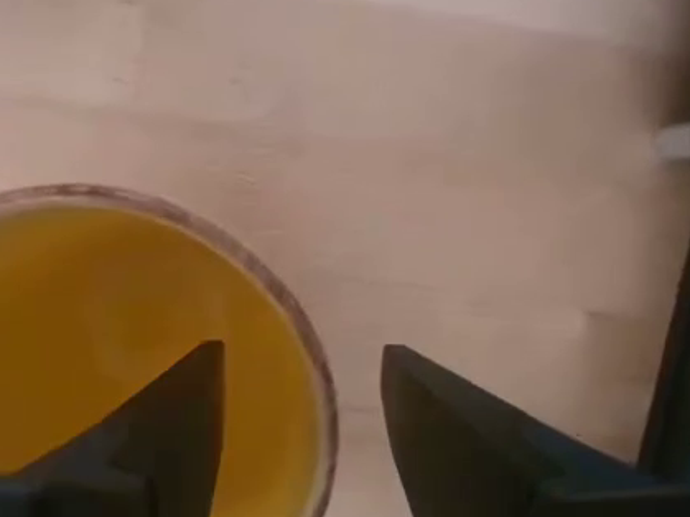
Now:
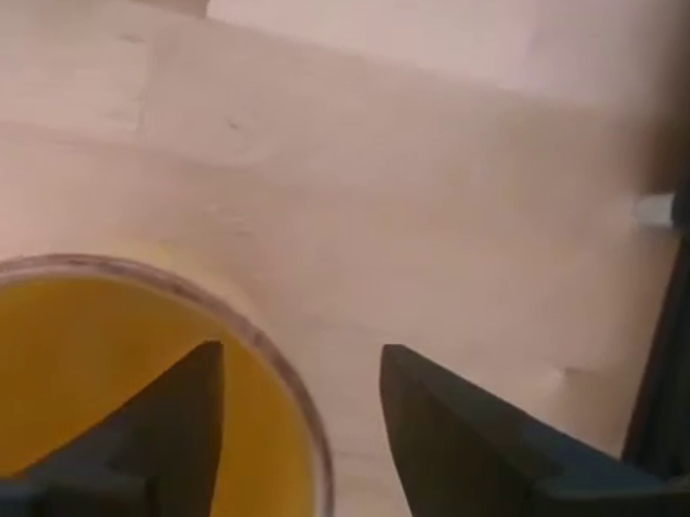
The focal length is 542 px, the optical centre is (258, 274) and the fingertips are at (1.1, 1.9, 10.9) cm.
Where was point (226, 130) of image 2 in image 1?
[226, 87]
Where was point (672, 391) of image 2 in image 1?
out of view
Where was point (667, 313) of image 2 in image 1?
out of view
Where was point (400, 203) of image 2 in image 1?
[408, 150]
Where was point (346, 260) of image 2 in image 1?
[355, 211]
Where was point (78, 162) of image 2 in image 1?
[79, 128]
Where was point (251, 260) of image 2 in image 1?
[258, 216]
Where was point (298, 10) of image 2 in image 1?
out of view
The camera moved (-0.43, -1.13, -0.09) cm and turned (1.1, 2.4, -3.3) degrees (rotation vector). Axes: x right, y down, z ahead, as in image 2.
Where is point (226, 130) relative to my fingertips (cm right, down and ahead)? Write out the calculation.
In image 1: (226, 87)
Lens distortion: small
Without the rotation = (226, 87) rotated by (-1.1, -2.4, 3.3) degrees = (214, 96)
Disparity in y = 96 - 130 = -34 px
Pixels from centre = 96 - 274 = -178 px
Depth = (focal length * move down - pixels from centre * move ahead) / disparity = (542 * (-1.13) - (-178) * (-0.09)) / (-34) = (-612.46 - 16.02) / (-34) = -628.48 / (-34) = 18.5 cm
Right of the camera = (x - centre x) * depth / focal length = (226 - 258) * 18.5 / 542 = -1.1 cm
Down from the camera = (y - centre y) * depth / focal length = (130 - 274) * 18.5 / 542 = -4.9 cm
Offset = (right, down, depth) - fingertips = (-1.1, -4.9, 18.5) - (1.1, 1.9, 10.9) = (-2.2, -6.8, 7.6) cm
Is that point where the fingertips would close? no
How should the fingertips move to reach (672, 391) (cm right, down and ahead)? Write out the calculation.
In image 1: out of view, so can't triangulate
Depth by eye: about 19.0 cm
Right of the camera: about 14.8 cm
Down from the camera: about 4.2 cm
Offset = (right, down, depth) - fingertips = (14.8, 4.2, 19.0) - (1.1, 1.9, 10.9) = (13.7, 2.3, 8.1) cm
Is that point where the fingertips would close? no
